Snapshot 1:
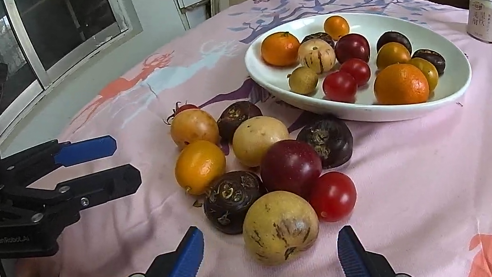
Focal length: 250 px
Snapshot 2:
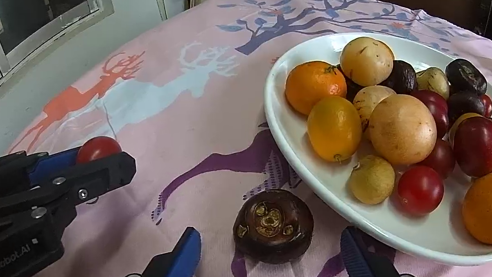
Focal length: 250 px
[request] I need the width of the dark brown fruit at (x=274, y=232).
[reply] 4.1 centimetres
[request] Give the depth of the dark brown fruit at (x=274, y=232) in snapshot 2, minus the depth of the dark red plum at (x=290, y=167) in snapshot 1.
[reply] -2.5 centimetres
